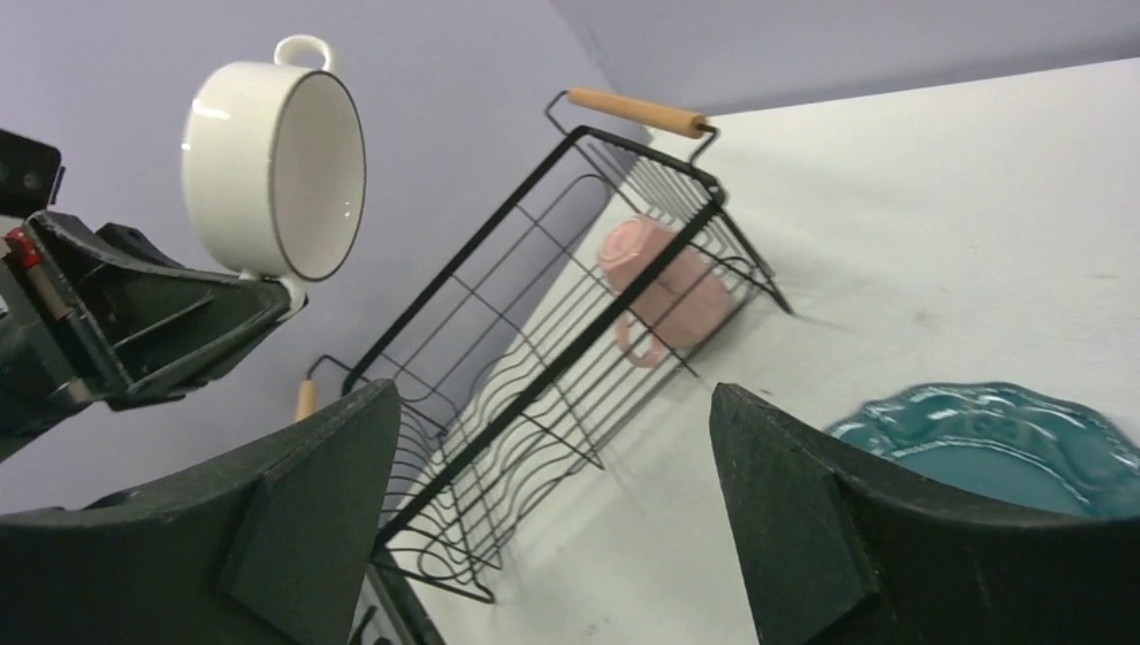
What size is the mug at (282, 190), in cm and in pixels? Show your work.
Real size: about 10.6 cm
Edge pixels: (236, 61), (316, 281)
Size in the image = sqrt((316 - 236)^2 + (281 - 61)^2) = 234 px
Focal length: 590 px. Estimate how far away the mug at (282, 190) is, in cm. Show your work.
Distance = focal length * real size / size in the image = 590 * 10.6 / 234 = 26.7 cm
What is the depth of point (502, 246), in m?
0.81
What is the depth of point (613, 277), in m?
0.50
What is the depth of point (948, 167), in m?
0.50
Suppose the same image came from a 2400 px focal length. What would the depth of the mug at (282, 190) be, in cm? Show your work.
Distance = focal length * real size / size in the image = 2400 * 10.6 / 234 = 108.7 cm
